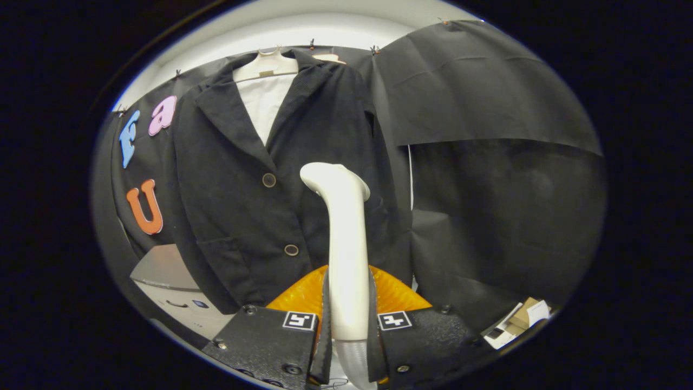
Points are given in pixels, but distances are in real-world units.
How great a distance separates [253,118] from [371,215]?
283mm

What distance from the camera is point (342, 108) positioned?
273 millimetres

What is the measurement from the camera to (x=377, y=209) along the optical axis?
0.311m

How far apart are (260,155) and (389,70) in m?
0.904

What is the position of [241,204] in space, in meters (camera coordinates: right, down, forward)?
(-0.165, 0.012, 0.226)

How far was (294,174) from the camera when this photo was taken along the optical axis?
257 millimetres

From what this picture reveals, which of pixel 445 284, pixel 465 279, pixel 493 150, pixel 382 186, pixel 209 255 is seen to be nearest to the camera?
pixel 209 255

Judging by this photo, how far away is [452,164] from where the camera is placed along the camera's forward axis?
0.625 meters

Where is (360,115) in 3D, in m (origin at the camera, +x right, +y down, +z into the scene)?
(0.018, -0.176, 0.292)

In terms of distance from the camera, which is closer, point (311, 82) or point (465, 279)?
point (311, 82)

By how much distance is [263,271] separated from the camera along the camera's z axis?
0.244 metres

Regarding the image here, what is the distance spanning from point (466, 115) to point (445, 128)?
0.119 metres

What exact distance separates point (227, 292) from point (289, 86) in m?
0.463

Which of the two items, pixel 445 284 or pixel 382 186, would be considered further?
pixel 445 284

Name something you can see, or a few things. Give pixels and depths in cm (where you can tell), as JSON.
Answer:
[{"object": "ribbed grey hose", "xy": [354, 359]}, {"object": "black cloth wall", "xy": [486, 162], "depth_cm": 46.3}, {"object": "white shirt", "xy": [265, 105], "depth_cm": 23.0}, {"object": "dark jacket", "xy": [271, 179], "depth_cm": 23.8}, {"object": "garment steamer", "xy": [347, 254]}, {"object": "pale hanger", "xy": [268, 64]}]

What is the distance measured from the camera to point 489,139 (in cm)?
41.5

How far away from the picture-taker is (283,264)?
10.09 inches

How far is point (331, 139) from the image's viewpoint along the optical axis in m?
0.275
